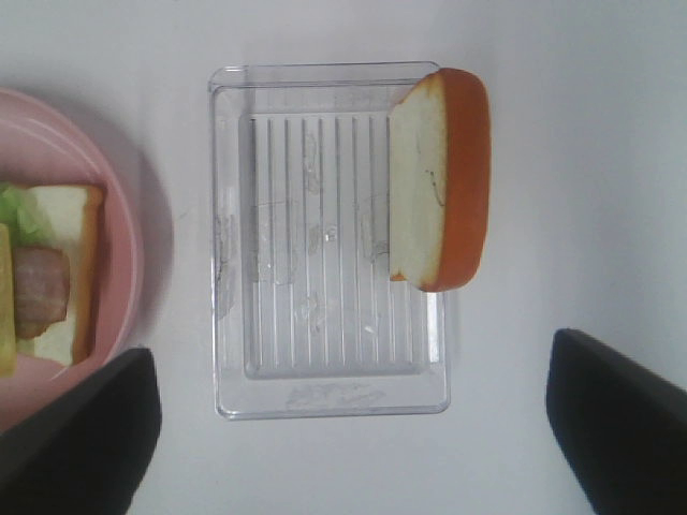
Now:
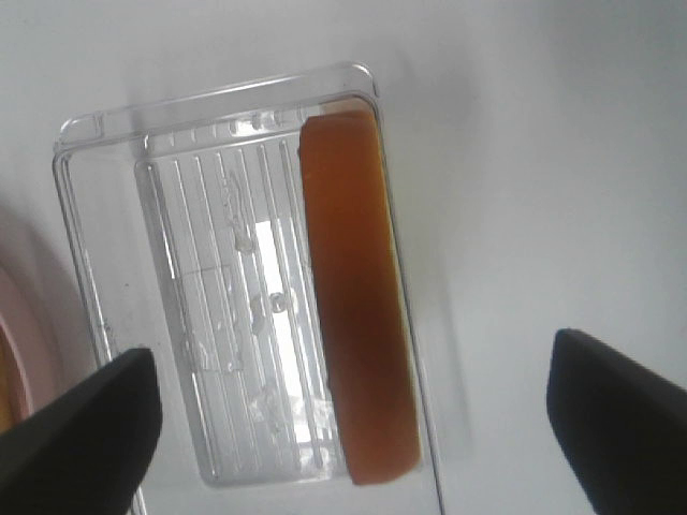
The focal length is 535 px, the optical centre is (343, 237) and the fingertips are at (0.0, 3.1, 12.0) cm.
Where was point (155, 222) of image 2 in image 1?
[246, 162]
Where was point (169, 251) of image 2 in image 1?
[252, 186]
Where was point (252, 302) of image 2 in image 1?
[311, 231]
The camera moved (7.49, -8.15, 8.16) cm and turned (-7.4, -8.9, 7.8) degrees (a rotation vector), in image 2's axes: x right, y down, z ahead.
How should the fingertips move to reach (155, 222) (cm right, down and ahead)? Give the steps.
Same point in image 1: (246, 162)
Lens distortion: small
Without the rotation = (246, 162) rotated by (7.4, 8.9, -7.8) degrees = (315, 100)
Disparity in x = 315 - 155 = 160 px
Pixels from centre = 315 - 343 = -28 px
Depth = (focal length * move right - pixels from centre * move ahead) / disparity = (535 * 7.49 - (-28) * 8.16) / 160 = (4007.15 - (-228.48)) / 160 = 4235.63 / 160 = 26.5 cm
Right of the camera = (x - centre x) * depth / focal length = (155 - 343) * 26.5 / 535 = -9.3 cm
Down from the camera = (y - centre y) * depth / focal length = (222 - 237) * 26.5 / 535 = -0.7 cm
From the fingertips = (right, down, depth) - fingertips = (-9.3, -0.7, 26.5) - (0.0, 3.1, 12.0) = (-9.3, -3.8, 14.5) cm
Is that point where the fingertips would close? no
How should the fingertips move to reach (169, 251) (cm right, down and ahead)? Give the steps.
Same point in image 1: (252, 186)
Lens distortion: small
Without the rotation = (252, 186) rotated by (7.4, 8.9, -7.8) degrees = (324, 124)
Disparity in x = 324 - 169 = 155 px
Pixels from centre = 324 - 343 = -19 px
Depth = (focal length * move right - pixels from centre * move ahead) / disparity = (535 * 7.49 - (-19) * 8.16) / 155 = (4007.15 - (-155.04)) / 155 = 4162.19 / 155 = 26.9 cm
Right of the camera = (x - centre x) * depth / focal length = (169 - 343) * 26.9 / 535 = -8.7 cm
Down from the camera = (y - centre y) * depth / focal length = (251 - 237) * 26.9 / 535 = 0.7 cm
From the fingertips = (right, down, depth) - fingertips = (-8.7, 0.7, 26.9) - (0.0, 3.1, 12.0) = (-8.7, -2.4, 14.9) cm
Is that point where the fingertips would close? no
